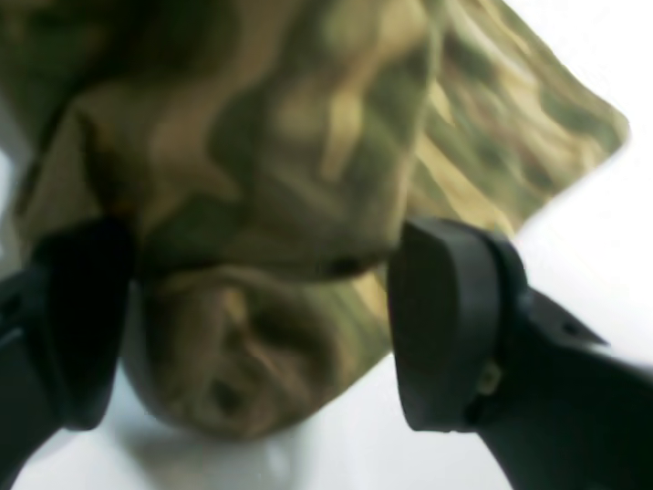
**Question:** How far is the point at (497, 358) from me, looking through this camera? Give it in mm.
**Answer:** Maybe 82 millimetres.

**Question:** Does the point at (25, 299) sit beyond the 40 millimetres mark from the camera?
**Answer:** yes

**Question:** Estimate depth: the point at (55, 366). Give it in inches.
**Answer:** 3.0 inches or so.

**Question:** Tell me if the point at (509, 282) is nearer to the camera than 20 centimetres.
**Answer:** yes

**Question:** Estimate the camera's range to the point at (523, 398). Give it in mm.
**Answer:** 79 millimetres from the camera.

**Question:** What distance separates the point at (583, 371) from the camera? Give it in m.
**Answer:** That's 0.069 metres.

